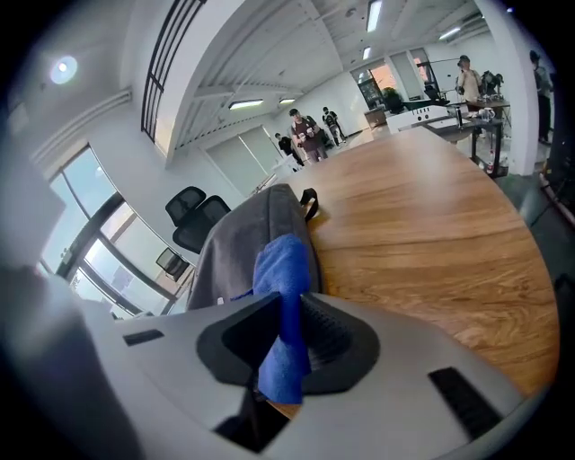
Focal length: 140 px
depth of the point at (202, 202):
1.011 meters
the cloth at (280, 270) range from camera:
0.121 meters
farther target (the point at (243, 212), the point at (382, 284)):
The point at (243, 212)
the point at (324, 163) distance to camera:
0.737 meters
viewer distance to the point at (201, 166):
3.241 meters
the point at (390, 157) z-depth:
0.396 meters
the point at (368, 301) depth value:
0.168 meters
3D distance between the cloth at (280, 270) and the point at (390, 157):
0.552 meters
